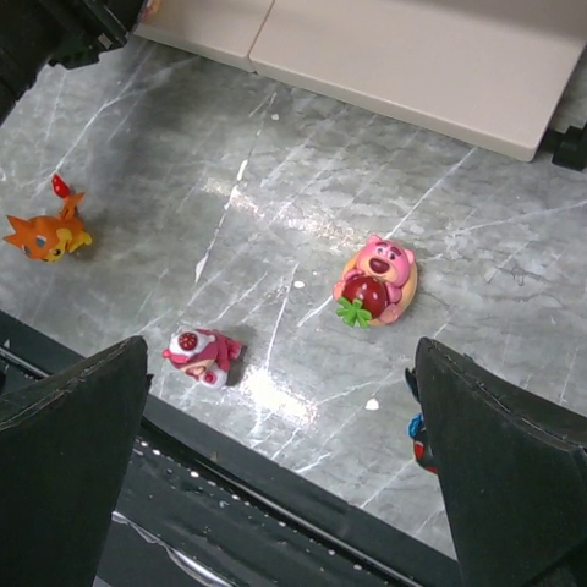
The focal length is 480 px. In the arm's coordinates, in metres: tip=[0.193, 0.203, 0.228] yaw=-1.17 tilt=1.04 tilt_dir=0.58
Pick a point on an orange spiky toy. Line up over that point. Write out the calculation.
Orange spiky toy: pixel (42, 237)
Spot straight below the gripper: (382, 353)
Error right in the picture ≈ -0.262 m
Error up in the picture ≈ 0.092 m
Picture right, in the arm's axes = (cos(yaw), sin(yaw)) = (cos(-1.17), sin(-1.17)) = (0.390, -0.921)
Picture up, in the arm's axes = (-sin(yaw), cos(yaw)) = (0.921, 0.390)
Move = error right × picture right + error up × picture up = -0.262 × (0.390, -0.921) + 0.092 × (0.921, 0.390) = (-0.017, 0.277) m
Goal = tip + move = (0.193, 0.203) + (-0.017, 0.277) = (0.176, 0.480) m
Length of the move = √((-0.017)² + 0.277²) = 0.278 m
Lined up to begin with (within 0.02 m)? 0.278 ≥ 0.02, so no
